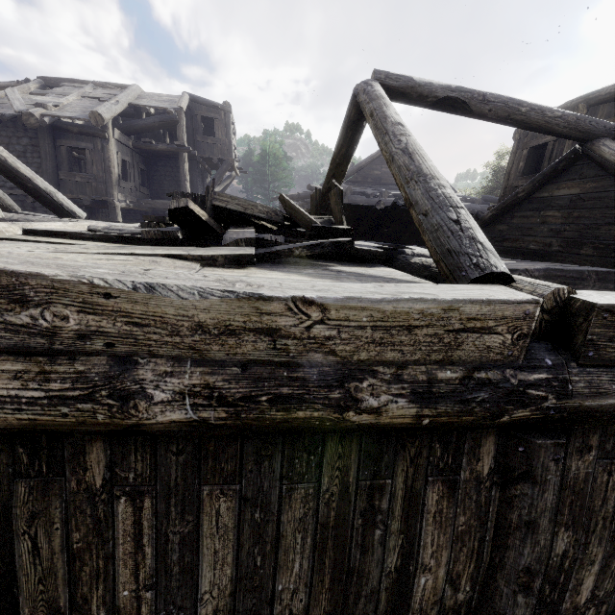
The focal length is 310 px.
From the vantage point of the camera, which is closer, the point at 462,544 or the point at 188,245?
the point at 462,544

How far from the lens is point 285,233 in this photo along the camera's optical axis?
4.84m

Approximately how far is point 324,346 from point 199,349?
66cm

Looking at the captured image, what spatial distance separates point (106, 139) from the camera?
12820mm

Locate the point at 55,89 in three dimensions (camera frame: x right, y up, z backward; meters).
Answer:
(-12.07, 10.41, -14.71)

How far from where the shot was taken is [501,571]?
2105 mm

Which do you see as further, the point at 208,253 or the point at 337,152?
the point at 337,152

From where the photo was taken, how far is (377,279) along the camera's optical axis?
279 centimetres

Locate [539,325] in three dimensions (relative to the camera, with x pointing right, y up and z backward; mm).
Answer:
(1561, -120, -2068)

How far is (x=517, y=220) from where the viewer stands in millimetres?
7801

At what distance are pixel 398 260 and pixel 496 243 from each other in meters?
5.89

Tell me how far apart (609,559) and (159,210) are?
20468 millimetres

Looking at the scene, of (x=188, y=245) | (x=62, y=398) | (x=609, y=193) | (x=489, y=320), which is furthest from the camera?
(x=609, y=193)

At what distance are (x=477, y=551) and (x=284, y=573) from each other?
1322 mm

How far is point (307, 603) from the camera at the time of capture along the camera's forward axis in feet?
6.74

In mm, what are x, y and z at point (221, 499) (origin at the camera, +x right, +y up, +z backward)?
(-512, -1141, -1830)

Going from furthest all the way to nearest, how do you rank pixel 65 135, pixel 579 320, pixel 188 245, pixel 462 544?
pixel 65 135 → pixel 188 245 → pixel 462 544 → pixel 579 320

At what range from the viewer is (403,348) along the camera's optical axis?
1.74 meters

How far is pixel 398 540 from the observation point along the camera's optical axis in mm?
2043

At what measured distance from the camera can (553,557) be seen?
222 cm

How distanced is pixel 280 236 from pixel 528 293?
9.03ft

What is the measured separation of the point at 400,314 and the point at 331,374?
50cm

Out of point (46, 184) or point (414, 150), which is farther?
point (46, 184)
